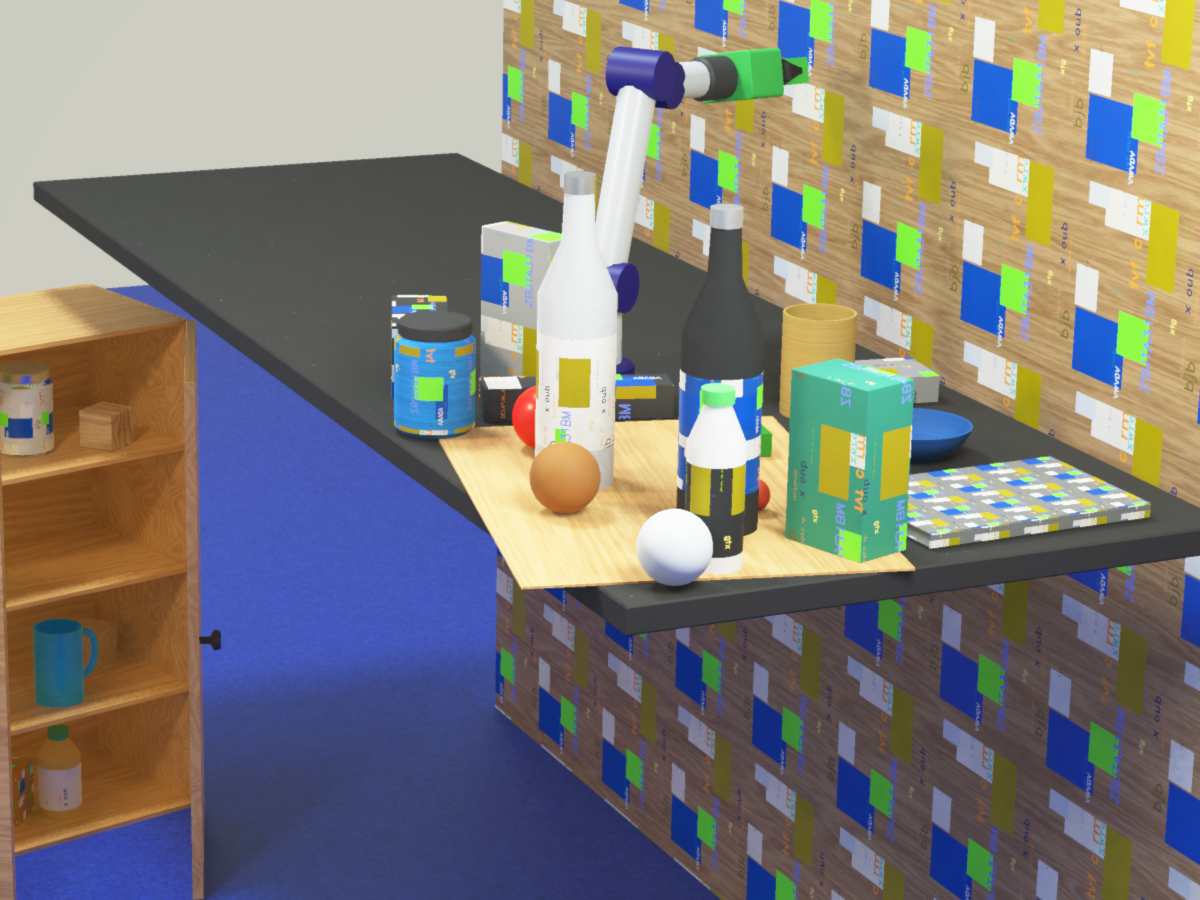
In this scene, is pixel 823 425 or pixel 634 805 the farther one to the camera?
pixel 634 805

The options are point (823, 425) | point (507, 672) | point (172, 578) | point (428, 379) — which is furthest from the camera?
point (507, 672)

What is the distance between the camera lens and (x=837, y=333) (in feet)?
10.64

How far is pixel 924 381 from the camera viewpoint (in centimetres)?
333.8

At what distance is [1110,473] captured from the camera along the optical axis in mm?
3110

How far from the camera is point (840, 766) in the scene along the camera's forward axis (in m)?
3.89

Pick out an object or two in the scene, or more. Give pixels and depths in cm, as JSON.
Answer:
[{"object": "box", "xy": [849, 459], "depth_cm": 280.2}, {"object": "book", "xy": [1012, 502], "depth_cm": 295.7}]

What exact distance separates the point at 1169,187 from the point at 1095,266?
160 millimetres

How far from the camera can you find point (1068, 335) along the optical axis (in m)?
3.32

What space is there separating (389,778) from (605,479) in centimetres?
169.1

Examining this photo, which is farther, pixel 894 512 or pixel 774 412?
pixel 774 412

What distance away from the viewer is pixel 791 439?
2853 mm

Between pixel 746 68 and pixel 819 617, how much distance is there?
2.405 ft

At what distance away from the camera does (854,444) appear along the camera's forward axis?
2.79 metres

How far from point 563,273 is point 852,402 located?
334 mm

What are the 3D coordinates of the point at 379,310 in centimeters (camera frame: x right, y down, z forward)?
(-25.8, -16.3, 368.6)

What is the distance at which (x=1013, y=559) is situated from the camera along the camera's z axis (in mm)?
2860

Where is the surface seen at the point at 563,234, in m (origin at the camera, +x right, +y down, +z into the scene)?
(-0.034, -0.203, 2.967)
